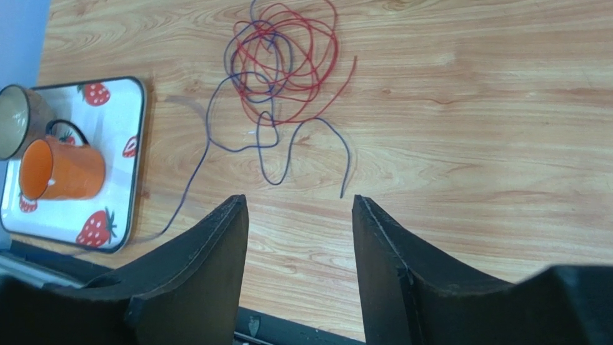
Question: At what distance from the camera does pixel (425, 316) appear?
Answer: 6.2 cm.

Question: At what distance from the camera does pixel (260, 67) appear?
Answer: 50.9 cm.

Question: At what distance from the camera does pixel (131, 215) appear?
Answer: 57.2 cm.

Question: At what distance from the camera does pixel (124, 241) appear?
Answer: 57.1 cm.

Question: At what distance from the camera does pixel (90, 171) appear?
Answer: 59.9 cm.

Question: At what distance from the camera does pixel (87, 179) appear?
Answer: 59.7 cm.

